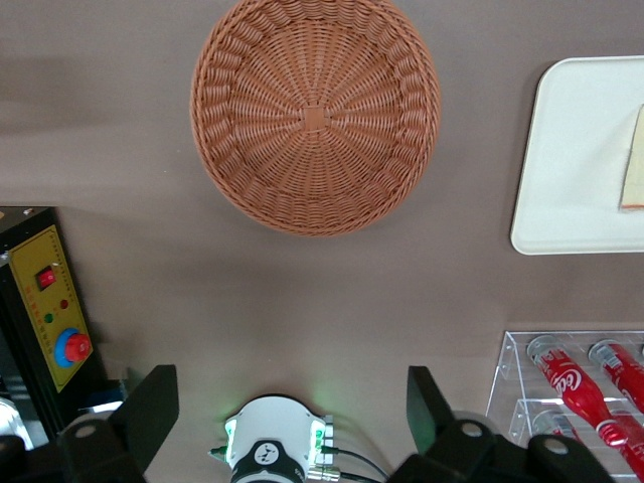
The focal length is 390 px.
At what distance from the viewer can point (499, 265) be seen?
599 mm

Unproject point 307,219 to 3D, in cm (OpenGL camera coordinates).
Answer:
(-2.3, 3.6, -52.6)

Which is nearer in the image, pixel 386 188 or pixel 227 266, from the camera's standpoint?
pixel 386 188

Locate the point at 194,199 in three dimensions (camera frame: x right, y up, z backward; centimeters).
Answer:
(-18.6, 6.7, -55.7)

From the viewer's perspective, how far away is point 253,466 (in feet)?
1.94

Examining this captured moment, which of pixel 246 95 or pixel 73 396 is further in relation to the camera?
pixel 73 396

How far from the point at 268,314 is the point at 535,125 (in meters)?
0.48

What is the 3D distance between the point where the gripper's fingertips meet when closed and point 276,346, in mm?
523

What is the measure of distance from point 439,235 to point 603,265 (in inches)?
10.41

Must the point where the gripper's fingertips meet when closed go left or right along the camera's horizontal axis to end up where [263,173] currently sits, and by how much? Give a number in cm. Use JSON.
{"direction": "left", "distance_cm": 7.1}

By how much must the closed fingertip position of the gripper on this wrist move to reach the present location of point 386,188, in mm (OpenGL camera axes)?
(93, 128, -345)

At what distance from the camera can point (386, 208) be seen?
500mm

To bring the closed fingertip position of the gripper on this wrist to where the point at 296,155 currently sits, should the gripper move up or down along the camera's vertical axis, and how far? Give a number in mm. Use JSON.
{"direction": "up", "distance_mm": 173}

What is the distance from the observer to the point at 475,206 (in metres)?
0.56

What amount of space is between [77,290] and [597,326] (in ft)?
2.80

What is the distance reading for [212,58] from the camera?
1.421 feet

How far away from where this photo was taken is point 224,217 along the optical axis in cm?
56.8

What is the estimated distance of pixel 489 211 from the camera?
562 millimetres

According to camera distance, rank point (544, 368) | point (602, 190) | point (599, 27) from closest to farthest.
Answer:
point (599, 27)
point (602, 190)
point (544, 368)

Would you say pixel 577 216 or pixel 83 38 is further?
pixel 577 216

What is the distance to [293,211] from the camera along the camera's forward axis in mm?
528

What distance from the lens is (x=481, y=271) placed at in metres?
0.60

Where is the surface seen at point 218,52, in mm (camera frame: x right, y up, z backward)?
(-118, 217, -434)

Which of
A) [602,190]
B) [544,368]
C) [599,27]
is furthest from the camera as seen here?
[544,368]

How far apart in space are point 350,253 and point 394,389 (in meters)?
0.29

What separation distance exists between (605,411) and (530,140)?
0.38 meters

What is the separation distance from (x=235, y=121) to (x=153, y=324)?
0.37m
